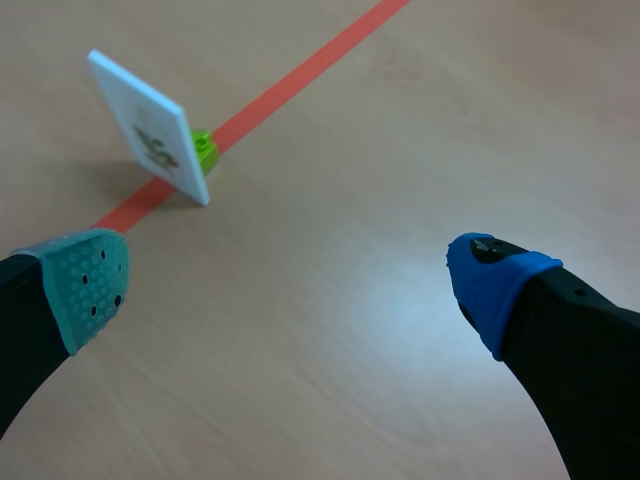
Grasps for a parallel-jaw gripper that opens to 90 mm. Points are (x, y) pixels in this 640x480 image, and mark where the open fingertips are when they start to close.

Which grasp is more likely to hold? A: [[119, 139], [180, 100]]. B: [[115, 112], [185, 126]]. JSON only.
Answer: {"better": "A", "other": "too_narrow"}

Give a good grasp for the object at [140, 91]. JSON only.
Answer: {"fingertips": [[120, 150], [176, 88]]}

